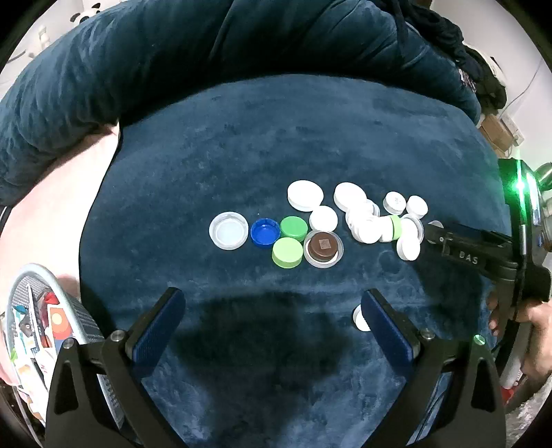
Point to a rolled blue blanket, then give the depth in m.
Answer:
(x=173, y=62), 0.256 m
Locate the blue cap with one point.
Answer:
(x=265, y=233)
